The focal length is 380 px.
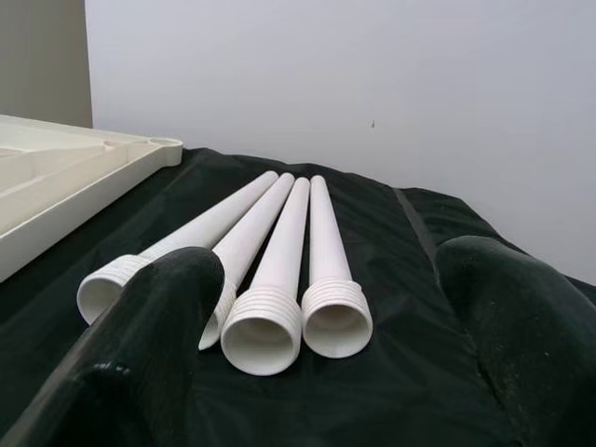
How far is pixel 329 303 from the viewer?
0.226 meters

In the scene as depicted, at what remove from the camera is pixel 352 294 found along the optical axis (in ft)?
0.790

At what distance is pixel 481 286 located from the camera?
0.269 ft

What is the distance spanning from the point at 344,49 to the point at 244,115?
200 millimetres

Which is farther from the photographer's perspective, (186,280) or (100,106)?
(100,106)

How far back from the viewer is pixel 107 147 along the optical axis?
0.521 m

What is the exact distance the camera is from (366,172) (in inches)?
26.64

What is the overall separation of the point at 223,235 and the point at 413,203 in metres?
0.357

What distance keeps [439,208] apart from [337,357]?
0.415 m

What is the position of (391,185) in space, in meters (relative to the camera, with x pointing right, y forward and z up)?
(0.170, 0.679, 0.056)

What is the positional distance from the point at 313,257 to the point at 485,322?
21.7cm

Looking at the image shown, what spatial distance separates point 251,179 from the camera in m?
0.585

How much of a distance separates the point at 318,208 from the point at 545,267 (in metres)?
0.349

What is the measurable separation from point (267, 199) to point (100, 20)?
493 mm

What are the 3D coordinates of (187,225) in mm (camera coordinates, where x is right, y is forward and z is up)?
(-92, 318, -8)

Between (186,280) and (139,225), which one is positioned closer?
(186,280)

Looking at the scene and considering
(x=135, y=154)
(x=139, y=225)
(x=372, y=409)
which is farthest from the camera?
(x=135, y=154)

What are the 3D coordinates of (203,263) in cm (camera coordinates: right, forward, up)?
(-2.2, 8.9, -1.1)

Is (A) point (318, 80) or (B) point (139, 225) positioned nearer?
(B) point (139, 225)

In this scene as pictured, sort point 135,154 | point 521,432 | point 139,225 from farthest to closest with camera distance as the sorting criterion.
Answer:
point 135,154, point 139,225, point 521,432

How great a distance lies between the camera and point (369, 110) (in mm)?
646

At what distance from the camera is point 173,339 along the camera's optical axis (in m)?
0.070

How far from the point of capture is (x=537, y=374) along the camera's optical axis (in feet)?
0.218
